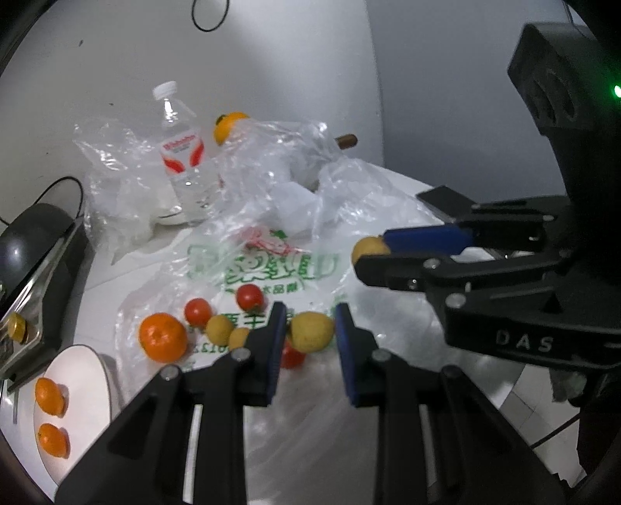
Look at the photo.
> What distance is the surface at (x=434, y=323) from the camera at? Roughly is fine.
16 centimeters
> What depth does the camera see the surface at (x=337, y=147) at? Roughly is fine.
26 centimeters
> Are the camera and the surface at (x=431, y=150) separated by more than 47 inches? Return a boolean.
false
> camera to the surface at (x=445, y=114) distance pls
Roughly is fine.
40 centimeters
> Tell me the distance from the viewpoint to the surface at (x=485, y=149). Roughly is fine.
37 centimeters
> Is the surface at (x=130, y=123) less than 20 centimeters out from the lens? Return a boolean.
false
